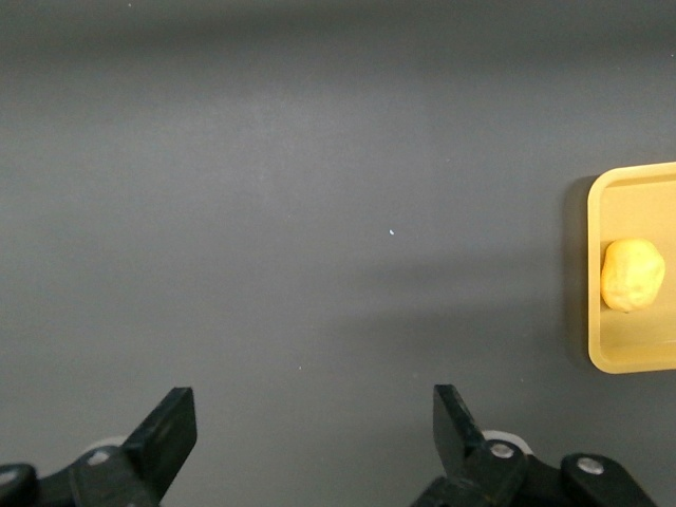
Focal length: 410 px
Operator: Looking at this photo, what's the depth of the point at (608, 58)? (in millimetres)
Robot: 488
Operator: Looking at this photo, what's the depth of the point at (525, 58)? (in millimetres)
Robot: 491
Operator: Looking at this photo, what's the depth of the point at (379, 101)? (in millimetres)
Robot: 504
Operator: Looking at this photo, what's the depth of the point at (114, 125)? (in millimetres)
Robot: 518
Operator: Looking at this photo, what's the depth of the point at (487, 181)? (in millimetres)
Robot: 516
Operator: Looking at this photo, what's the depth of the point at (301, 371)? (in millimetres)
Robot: 565
